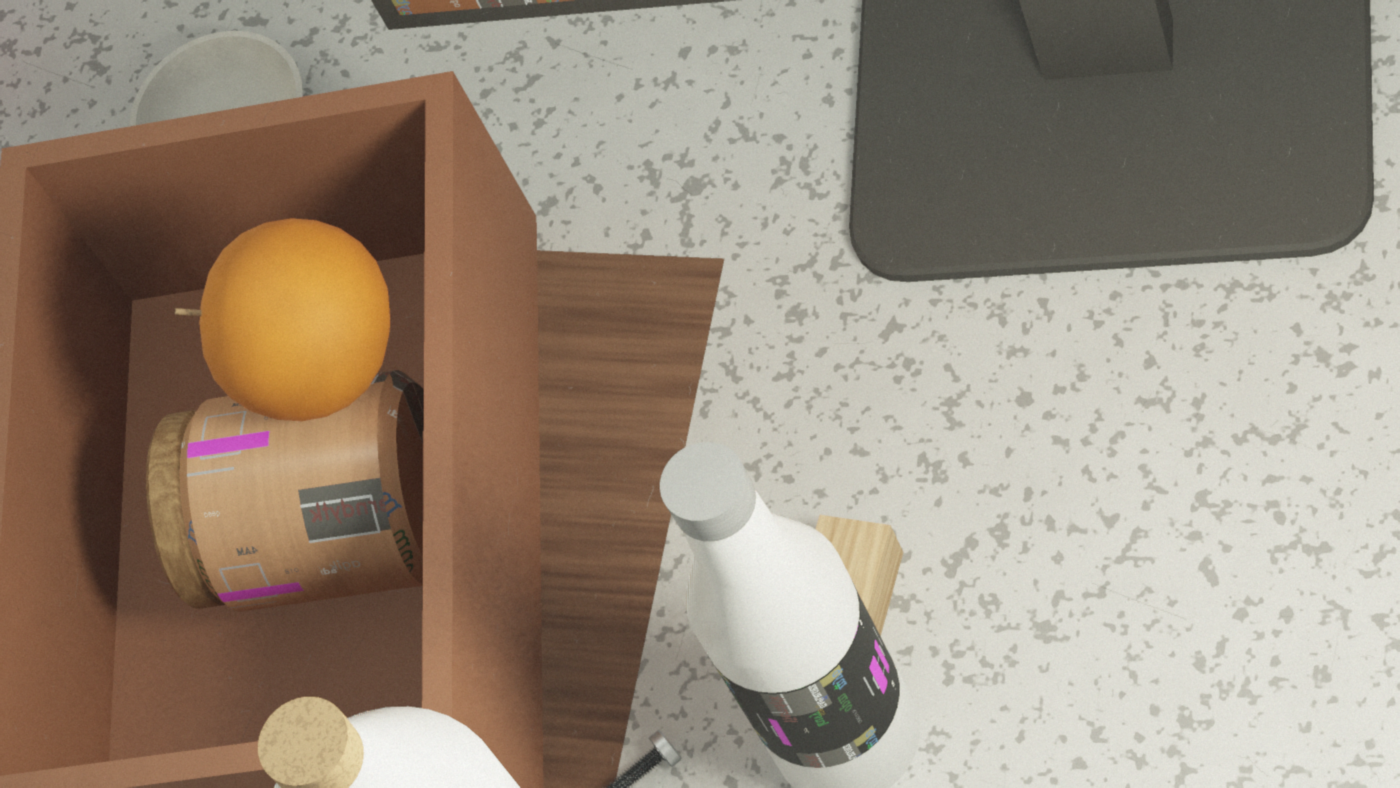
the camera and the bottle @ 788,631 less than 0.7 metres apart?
no

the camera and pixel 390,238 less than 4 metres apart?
yes

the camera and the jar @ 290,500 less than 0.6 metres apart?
no

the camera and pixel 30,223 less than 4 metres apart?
yes

